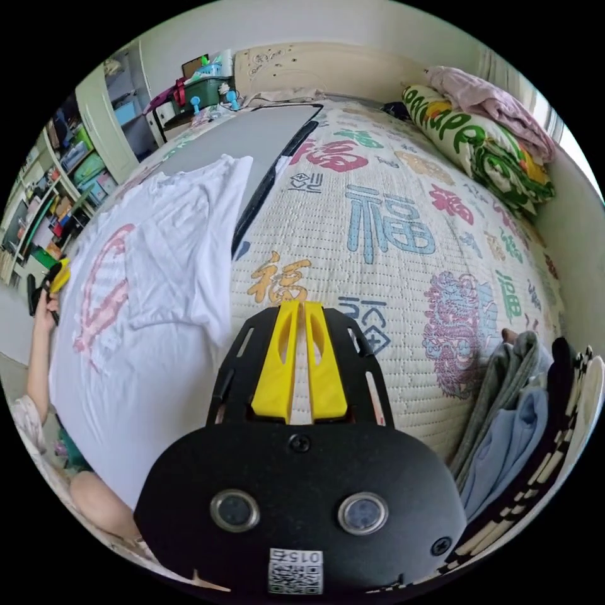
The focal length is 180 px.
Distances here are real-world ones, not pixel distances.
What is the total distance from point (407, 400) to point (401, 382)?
18 mm

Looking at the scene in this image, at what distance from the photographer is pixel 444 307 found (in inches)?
6.37

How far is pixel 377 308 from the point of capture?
16.1 centimetres

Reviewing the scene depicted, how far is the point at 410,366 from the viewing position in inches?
5.54

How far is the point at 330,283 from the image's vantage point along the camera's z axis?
169 mm

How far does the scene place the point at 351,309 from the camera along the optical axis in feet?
0.527

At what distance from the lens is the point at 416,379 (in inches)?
5.37

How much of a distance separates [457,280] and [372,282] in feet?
0.429

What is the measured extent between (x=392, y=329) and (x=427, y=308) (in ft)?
0.173

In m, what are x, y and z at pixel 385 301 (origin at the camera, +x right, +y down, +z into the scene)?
(0.082, -0.009, 0.163)

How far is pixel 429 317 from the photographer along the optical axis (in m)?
0.157

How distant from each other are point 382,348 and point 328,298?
6.8 cm

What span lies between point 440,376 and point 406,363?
0.145 feet

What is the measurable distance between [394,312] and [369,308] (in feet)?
0.086

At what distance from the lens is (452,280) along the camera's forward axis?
0.576 ft

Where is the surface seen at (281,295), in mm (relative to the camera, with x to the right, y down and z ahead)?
(-20, -14, 167)

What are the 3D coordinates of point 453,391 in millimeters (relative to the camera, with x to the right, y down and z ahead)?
(154, 82, 130)

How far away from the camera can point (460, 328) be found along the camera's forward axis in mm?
152
